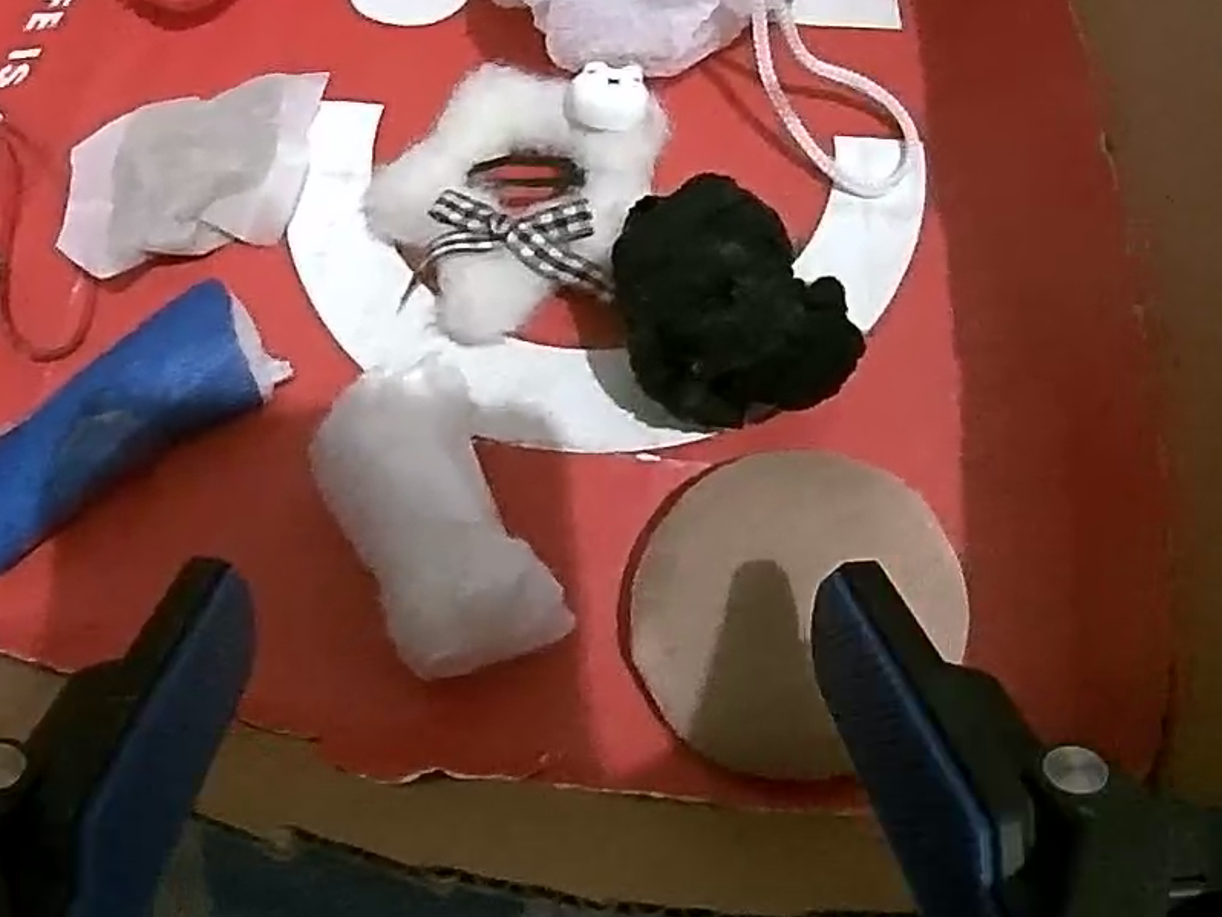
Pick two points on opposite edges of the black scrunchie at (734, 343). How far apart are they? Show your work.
Actual span ~ 3.9 cm
Edges: (680, 188), (771, 412)
Span in pixels = sqrt((771 - 680)**2 + (412 - 188)**2) = 242 px
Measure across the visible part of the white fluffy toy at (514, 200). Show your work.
Actual span ~ 5.5 cm
Edges: (425, 265), (655, 99)
Span in pixels = sqrt((655 - 425)**2 + (265 - 99)**2) = 284 px
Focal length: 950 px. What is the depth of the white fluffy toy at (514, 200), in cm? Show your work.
Depth = focal length * actual span / span in pixels = 950 * 5.5 / 284 = 18.4 cm
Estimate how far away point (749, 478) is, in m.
0.15
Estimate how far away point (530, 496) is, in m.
0.16
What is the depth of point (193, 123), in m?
0.19
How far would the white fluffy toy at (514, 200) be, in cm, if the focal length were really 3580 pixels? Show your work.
Depth = focal length * actual span / span in pixels = 3580 * 5.5 / 284 = 69.3 cm
